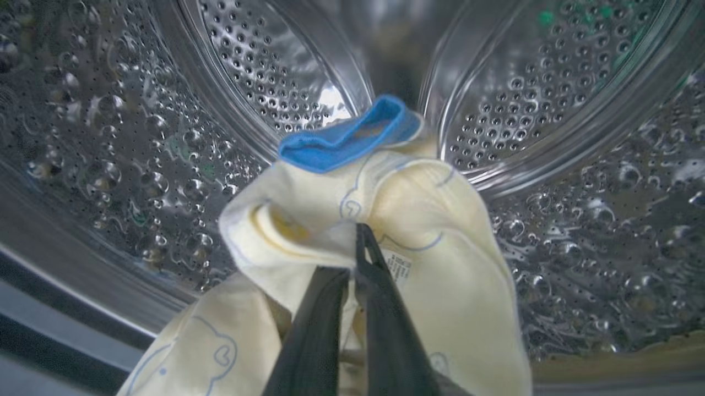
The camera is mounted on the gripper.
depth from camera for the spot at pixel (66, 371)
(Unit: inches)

4.2 inches

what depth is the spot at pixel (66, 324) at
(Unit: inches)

4.4 inches

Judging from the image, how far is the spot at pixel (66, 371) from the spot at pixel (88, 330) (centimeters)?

1.7 centimeters

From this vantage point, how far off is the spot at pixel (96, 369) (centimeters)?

11.5 centimeters

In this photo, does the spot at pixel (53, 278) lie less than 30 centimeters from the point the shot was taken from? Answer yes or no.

Yes

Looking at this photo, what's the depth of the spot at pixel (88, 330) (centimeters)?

11.8 centimeters

